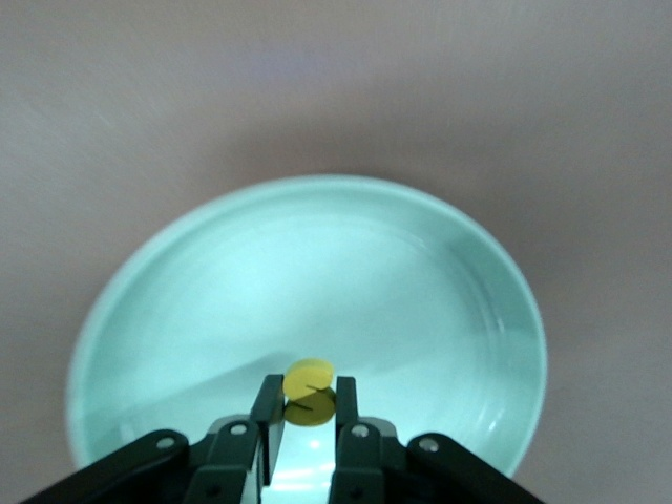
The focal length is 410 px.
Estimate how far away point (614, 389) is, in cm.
22.6
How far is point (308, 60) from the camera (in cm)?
15.9
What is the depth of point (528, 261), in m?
0.20
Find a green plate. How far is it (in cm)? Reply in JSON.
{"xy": [362, 273], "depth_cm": 18.0}
